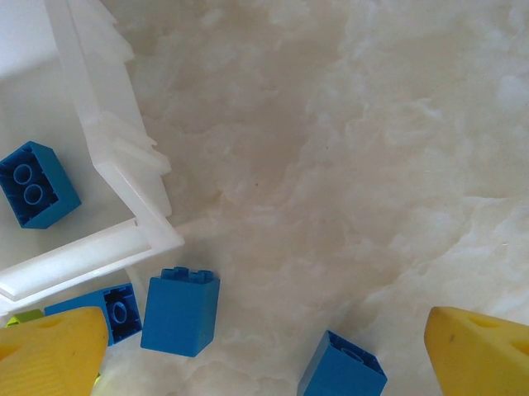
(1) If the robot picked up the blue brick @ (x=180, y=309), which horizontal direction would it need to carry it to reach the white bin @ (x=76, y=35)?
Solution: Left.
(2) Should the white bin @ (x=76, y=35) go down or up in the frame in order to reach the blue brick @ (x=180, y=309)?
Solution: Down.
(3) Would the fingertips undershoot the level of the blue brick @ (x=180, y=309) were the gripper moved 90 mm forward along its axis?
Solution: No.
